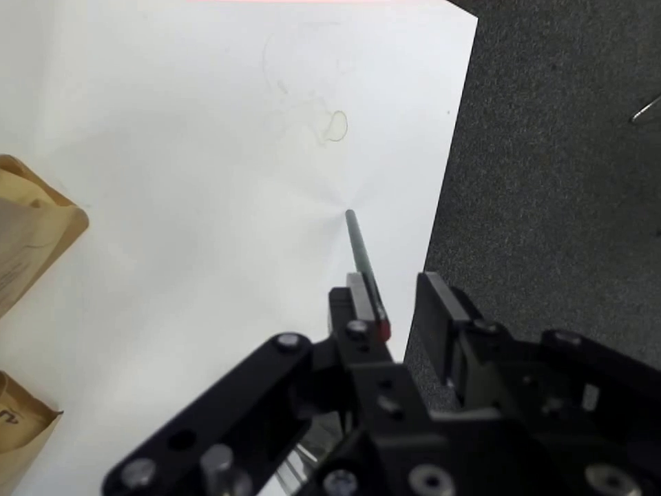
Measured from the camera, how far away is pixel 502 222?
1474 mm

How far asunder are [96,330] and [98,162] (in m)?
0.10

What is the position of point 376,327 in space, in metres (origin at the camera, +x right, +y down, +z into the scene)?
(0.012, 0.022, 0.128)

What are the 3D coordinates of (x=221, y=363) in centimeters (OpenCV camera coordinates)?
(-7.1, 7.5, 30.3)

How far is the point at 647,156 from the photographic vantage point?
1785mm

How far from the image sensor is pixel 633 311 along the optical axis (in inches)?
73.11

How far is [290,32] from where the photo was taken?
302 mm

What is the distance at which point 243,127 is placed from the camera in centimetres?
29.4

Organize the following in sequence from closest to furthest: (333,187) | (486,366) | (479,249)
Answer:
1. (486,366)
2. (333,187)
3. (479,249)

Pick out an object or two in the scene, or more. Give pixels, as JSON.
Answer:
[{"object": "pencil", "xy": [361, 254]}]

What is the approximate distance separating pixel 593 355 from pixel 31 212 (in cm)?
15.2

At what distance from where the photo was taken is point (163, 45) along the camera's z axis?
266 mm

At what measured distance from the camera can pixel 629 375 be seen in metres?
0.11

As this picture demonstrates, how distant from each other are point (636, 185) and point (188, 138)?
6.277 feet

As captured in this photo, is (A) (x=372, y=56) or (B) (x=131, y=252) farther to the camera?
(A) (x=372, y=56)

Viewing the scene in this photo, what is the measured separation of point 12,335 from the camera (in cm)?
24.4

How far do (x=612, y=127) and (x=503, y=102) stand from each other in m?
0.52

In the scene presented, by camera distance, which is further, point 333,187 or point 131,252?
point 333,187
